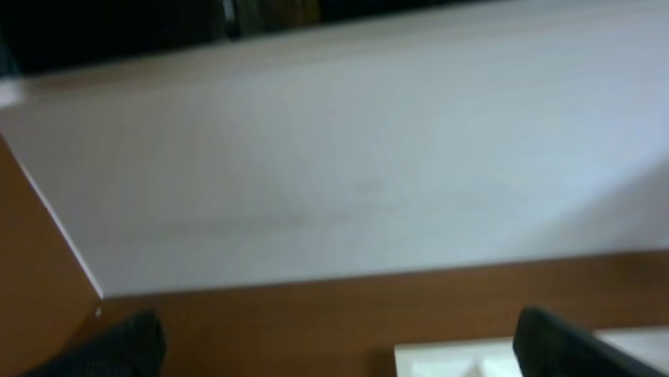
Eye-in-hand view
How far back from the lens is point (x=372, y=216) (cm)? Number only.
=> 58.5
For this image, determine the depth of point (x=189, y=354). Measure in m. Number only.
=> 0.552
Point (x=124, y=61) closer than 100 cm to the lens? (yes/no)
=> Yes.
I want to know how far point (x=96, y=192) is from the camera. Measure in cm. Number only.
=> 60.2
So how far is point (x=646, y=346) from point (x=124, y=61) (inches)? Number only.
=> 28.6
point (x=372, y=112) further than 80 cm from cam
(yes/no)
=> No.
